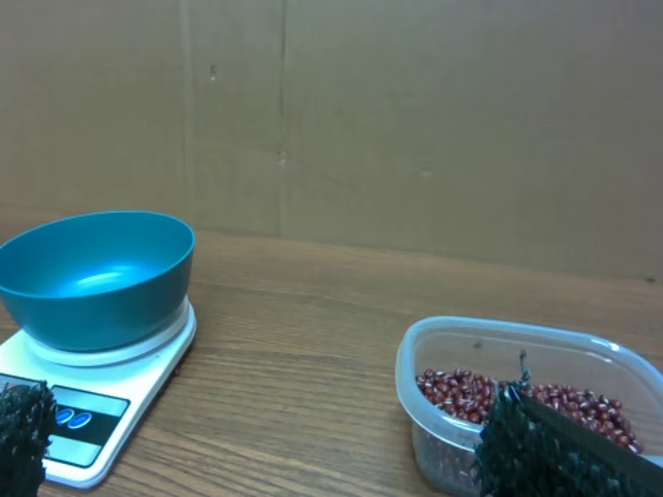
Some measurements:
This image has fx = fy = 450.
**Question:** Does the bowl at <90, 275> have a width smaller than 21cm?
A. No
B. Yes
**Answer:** B

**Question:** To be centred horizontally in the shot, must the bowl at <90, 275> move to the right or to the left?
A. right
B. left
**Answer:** A

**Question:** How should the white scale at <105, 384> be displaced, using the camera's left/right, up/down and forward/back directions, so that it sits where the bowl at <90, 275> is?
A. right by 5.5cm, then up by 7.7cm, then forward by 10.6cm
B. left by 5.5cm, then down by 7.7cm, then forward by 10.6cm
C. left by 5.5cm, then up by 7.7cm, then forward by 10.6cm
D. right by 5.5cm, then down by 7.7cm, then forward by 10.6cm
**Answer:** C

